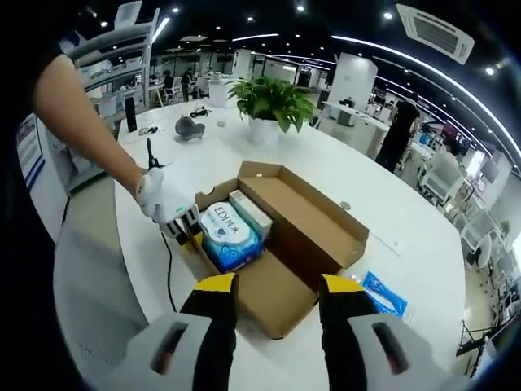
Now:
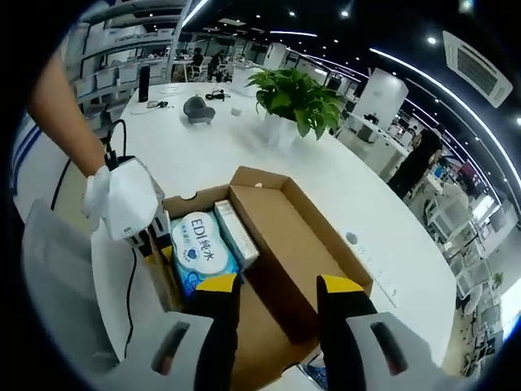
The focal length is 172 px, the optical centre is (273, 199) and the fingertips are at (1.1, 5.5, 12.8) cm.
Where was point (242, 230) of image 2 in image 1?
[255, 207]
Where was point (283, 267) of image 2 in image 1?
[297, 227]
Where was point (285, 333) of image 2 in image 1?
[306, 285]
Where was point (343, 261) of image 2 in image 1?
[342, 223]
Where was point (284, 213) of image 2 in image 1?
[284, 192]
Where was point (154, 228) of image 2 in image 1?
[187, 218]
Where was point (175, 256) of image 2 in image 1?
[207, 237]
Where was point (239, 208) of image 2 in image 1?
[250, 193]
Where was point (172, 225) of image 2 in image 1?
[200, 215]
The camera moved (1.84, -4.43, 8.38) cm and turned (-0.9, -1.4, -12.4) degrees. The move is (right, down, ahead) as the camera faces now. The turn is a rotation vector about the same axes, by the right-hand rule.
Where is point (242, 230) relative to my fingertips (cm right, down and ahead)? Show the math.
Match in image 1: (255, 207)
Lens distortion: small
Corrected for the turn = (255, 207) rotated by (0.9, 1.4, 12.4) degrees = (258, 201)
Disparity in y = 201 - 230 = -29 px
Pixels from centre = 201 - 199 = 2 px
Depth = (focal length * move down - pixels from centre * move ahead) / disparity = (172 * (-4.43) - 2 * 8.38) / (-29) = (-761.96 - 16.76) / (-29) = -778.72 / (-29) = 26.9 cm
Right of the camera ≈ -5.0 cm
Down from the camera ≈ 5.0 cm
From the fingertips = (right, down, depth) - fingertips = (-5.0, 5.0, 26.9) - (1.1, 5.5, 12.8) = (-6.1, -0.5, 14.1) cm
Between the fingers? no
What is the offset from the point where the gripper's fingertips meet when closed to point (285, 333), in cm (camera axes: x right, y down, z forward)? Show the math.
Match in image 1: (306, 285)
Lens distortion: too large to triangulate
Depth by eye ≈ 22.0 cm
Right of the camera ≈ 1.9 cm
Down from the camera ≈ 22.2 cm
From the fingertips = (right, down, depth) - fingertips = (1.9, 22.2, 22.0) - (1.1, 5.5, 12.8) = (0.8, 16.7, 9.2) cm
Between the fingers? no
